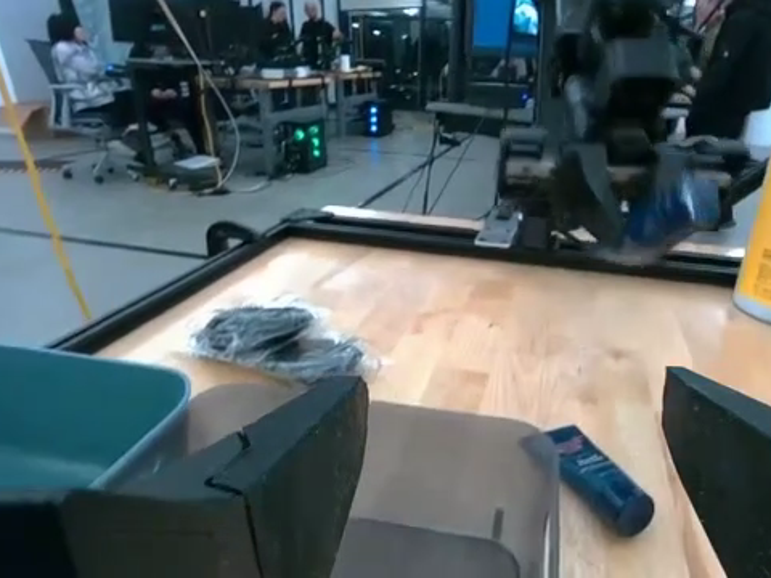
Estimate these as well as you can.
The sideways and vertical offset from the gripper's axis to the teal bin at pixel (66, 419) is 26.2 cm to the left and 13.0 cm down.
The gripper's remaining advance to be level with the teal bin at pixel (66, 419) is 18.0 cm.
